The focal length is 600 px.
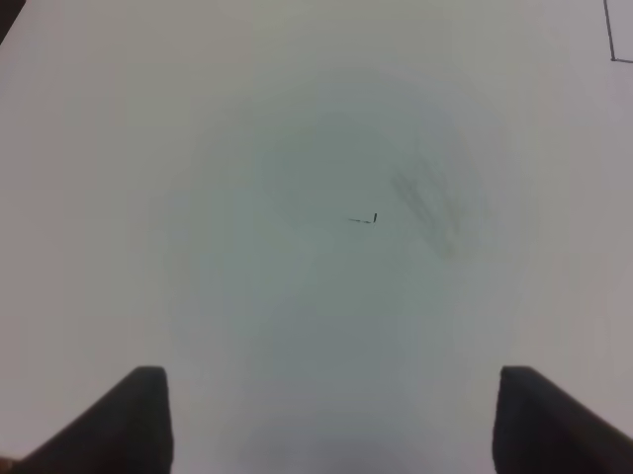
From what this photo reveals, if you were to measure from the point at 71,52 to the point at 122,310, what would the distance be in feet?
0.723

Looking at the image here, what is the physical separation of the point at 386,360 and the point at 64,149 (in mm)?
264

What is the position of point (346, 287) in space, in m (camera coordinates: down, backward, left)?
(0.034, -0.381, -0.020)

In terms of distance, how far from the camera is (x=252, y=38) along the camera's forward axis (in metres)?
0.477

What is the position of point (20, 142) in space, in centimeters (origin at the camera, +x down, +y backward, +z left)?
(-6.4, -42.6, 20.7)

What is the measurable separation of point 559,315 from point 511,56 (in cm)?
21.3

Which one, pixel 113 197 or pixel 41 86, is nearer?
pixel 113 197

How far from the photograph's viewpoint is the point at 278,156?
1.399ft

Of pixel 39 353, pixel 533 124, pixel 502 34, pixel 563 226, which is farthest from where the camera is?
pixel 502 34

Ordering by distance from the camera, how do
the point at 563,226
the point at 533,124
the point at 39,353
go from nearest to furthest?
the point at 39,353 < the point at 563,226 < the point at 533,124

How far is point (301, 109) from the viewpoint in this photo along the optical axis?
0.446 meters

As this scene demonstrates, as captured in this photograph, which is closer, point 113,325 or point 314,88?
point 113,325

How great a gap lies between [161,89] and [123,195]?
3.68 inches

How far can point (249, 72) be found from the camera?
0.461 meters

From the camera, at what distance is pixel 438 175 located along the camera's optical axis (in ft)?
1.385

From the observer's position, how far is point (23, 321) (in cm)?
36.5

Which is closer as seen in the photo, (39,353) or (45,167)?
(39,353)

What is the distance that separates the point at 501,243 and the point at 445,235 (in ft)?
0.121

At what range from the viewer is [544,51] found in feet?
1.567

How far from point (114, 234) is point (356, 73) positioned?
0.216 meters

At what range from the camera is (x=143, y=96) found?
17.64 inches

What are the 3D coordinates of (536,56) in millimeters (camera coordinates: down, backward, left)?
(-139, -475, -173)

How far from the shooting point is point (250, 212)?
1.327 feet
